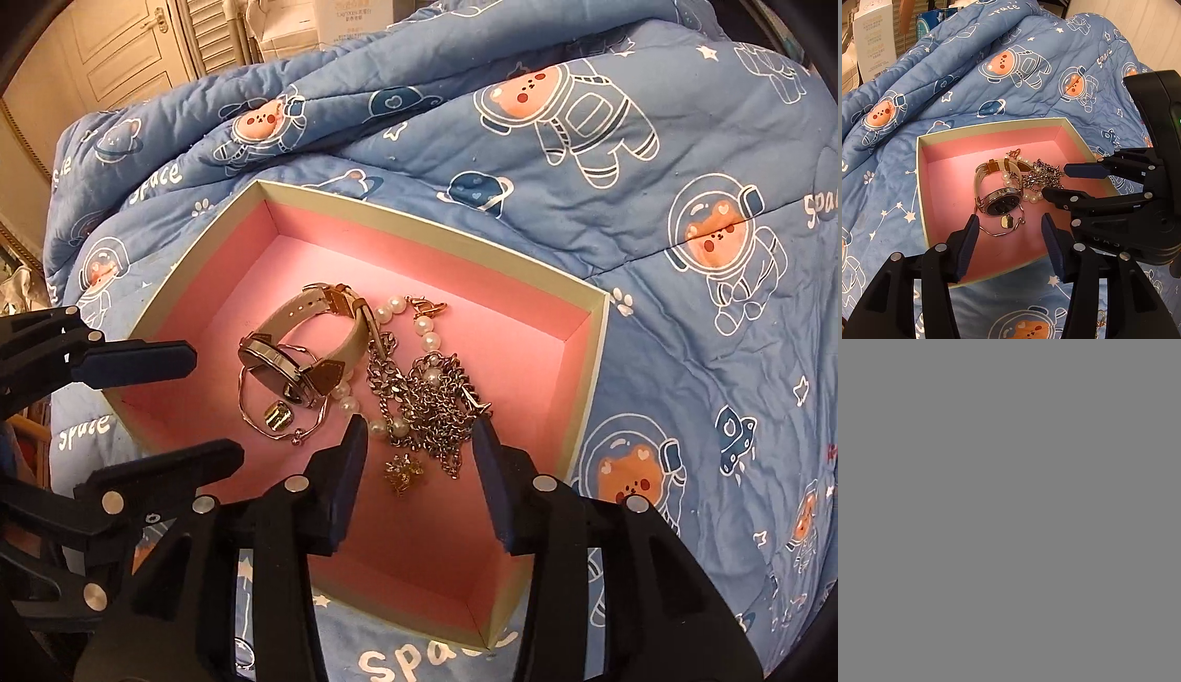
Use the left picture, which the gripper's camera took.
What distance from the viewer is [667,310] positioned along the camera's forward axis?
6.26 inches

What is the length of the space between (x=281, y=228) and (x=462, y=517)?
19.9 centimetres

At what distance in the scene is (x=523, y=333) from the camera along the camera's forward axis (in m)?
0.167

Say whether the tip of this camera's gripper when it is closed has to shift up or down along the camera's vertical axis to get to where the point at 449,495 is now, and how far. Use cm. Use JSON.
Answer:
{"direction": "down", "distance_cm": 3.4}

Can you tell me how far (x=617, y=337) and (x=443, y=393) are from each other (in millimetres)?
109

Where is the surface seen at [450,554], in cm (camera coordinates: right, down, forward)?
(1.4, 9.7, 12.0)

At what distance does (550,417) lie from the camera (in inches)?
5.58

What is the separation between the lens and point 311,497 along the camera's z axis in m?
0.073

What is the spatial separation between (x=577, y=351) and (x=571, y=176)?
106 millimetres

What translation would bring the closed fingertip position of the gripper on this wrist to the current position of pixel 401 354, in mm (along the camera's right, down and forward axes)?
(-9, -28, 32)

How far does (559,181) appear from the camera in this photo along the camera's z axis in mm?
165

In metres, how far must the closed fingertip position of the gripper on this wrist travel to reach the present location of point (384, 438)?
0.023

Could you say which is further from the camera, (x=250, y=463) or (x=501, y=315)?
(x=501, y=315)

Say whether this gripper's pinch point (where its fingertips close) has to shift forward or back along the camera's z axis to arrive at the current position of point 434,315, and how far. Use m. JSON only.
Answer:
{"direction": "forward", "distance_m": 0.041}

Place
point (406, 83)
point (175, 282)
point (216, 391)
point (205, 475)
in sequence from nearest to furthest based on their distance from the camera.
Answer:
point (205, 475) < point (175, 282) < point (216, 391) < point (406, 83)

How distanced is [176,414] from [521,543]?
18.2 cm

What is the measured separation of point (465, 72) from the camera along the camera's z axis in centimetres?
17.3

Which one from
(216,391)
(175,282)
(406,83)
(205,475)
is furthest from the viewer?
(406,83)

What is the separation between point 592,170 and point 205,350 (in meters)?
0.250

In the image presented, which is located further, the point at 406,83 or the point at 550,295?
the point at 406,83

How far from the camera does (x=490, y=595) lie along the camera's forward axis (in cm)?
9.2

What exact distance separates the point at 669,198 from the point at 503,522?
190mm

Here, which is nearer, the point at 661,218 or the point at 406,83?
the point at 661,218

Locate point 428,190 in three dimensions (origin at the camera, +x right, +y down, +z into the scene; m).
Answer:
(0.007, -0.105, 0.213)

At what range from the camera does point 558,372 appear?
15.8cm

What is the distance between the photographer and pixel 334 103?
0.182 metres

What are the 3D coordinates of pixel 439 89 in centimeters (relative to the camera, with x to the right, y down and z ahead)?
(1.5, -18.0, 18.2)
